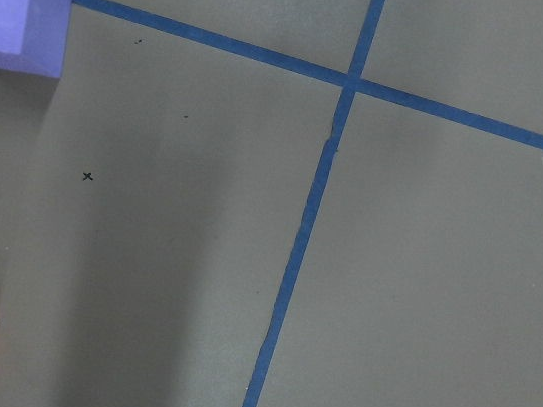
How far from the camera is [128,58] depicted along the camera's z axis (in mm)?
337

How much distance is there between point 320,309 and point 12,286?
0.753 ft

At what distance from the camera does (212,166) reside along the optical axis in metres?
0.342

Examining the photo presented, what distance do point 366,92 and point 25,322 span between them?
0.305 metres

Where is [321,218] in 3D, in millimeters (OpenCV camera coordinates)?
(37, 11, 347)

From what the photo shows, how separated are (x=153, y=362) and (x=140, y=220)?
4.21 inches

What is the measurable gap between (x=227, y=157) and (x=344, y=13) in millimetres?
137

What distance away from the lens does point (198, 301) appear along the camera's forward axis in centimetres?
34.4

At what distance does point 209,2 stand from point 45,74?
12.9 cm

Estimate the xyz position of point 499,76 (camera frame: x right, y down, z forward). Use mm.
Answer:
(169, -94, 351)

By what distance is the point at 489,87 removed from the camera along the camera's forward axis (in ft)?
1.150

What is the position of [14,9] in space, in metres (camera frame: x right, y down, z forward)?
(-0.155, -0.117, 0.274)

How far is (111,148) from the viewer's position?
0.338 meters

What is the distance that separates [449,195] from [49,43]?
0.304 m

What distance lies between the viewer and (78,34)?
33.5cm

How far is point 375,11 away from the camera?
345mm

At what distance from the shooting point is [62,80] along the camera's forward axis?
0.335m

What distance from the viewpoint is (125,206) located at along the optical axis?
339 mm
